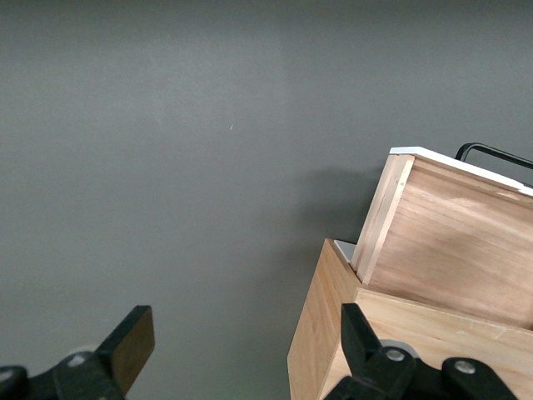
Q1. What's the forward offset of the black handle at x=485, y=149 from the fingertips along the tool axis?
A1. Around 0.262 m

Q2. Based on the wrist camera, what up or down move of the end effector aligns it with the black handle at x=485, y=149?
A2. Up 0.110 m

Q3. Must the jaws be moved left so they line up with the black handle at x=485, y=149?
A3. No

